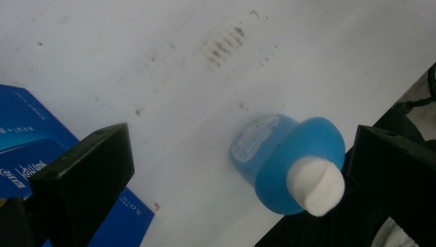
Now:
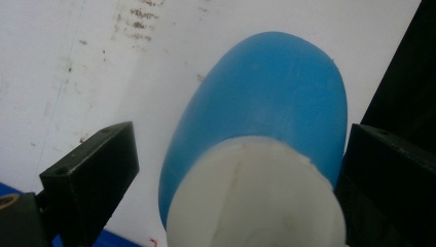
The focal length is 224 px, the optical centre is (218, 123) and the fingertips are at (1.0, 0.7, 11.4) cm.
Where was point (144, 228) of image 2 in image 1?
[153, 194]
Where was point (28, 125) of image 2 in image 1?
[100, 83]
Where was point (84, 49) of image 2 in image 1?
[171, 50]
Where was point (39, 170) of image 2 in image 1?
[91, 120]
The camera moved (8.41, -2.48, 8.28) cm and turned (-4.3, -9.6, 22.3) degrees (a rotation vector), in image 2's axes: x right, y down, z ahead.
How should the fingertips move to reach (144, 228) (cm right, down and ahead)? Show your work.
Match in image 1: (153, 194)
Lens distortion: small
With the camera's turn undone = (153, 194) rotated by (4.3, 9.6, -22.3) degrees = (219, 186)
Disparity in x = 219 − 144 = 75 px
Pixels from centre = 219 − 218 = 1 px
Depth = (focal length × move right − pixels from centre × move ahead) ÷ disparity = (224 × 8.41 − 1 × 8.28) ÷ 75 = (1883.84 − 8.28) ÷ 75 = 1875.56 ÷ 75 = 25.0 cm
Right of the camera = (x − centre x) × depth ÷ focal length = (144 − 218) × 25.0 ÷ 224 = -8.3 cm
Down from the camera = (y − centre y) × depth ÷ focal length = (228 − 123) × 25.0 ÷ 224 = 11.7 cm
Offset = (right, down, depth) − fingertips = (-8.3, 11.7, 25.0) − (1.0, 0.7, 11.4) = (-9.3, 11.0, 13.6) cm
Is that point where the fingertips would close? no
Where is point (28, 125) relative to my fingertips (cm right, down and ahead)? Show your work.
Match in image 1: (100, 83)
Lens distortion: small
With the camera's turn undone = (100, 83) rotated by (4.3, 9.6, -22.3) degrees = (134, 107)
Disparity in x = 134 − 28 = 106 px
Pixels from centre = 134 − 218 = -84 px
Depth = (focal length × move right − pixels from centre × move ahead) ÷ disparity = (224 × 8.41 − (-84) × 8.28) ÷ 106 = (1883.84 − (-695.52)) ÷ 106 = 2579.36 ÷ 106 = 24.3 cm
Right of the camera ≈ -20.9 cm
Down from the camera ≈ 0.1 cm
Offset = (right, down, depth) − fingertips = (-20.9, 0.1, 24.3) − (1.0, 0.7, 11.4) = (-21.9, -0.6, 12.9) cm
Is that point where the fingertips would close? no
